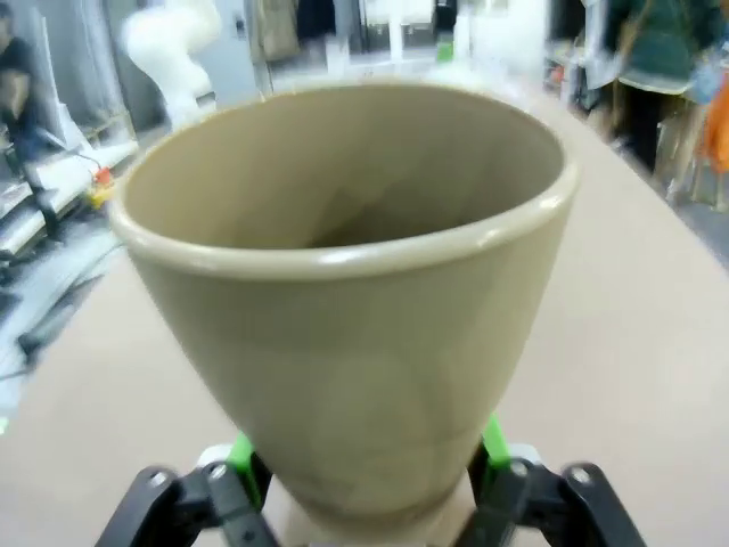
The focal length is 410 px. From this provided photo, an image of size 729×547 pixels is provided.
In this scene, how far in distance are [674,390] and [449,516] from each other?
160 millimetres

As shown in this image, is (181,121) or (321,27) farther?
(321,27)

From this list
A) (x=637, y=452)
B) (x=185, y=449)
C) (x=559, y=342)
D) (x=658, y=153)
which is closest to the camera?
(x=637, y=452)

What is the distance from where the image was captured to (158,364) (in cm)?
25.8

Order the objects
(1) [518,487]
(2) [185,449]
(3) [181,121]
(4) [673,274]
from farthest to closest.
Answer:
(3) [181,121], (4) [673,274], (2) [185,449], (1) [518,487]

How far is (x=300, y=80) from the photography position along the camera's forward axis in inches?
143.65

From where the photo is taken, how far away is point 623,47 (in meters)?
1.307

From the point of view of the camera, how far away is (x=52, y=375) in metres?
0.252

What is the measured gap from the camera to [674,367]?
212 mm

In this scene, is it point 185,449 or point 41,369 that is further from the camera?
point 41,369

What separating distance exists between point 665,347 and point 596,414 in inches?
3.33

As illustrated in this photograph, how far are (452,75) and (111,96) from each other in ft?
11.928

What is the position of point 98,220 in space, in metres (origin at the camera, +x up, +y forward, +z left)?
(0.151, 0.777, 0.598)

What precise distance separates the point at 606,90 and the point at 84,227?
7.444 feet

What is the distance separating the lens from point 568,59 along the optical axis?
2.267 metres

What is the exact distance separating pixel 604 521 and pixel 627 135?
201.0cm

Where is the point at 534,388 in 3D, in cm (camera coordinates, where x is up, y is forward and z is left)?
(-5.7, 21.9, -9.6)

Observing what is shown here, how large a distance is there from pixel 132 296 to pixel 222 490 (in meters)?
0.293

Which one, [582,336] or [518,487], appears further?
[582,336]

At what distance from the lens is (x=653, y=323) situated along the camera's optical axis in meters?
0.244

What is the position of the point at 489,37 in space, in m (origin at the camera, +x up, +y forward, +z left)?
(2.346, 3.249, -1.137)

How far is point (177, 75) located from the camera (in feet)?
2.295

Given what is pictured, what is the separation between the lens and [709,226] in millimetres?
1843
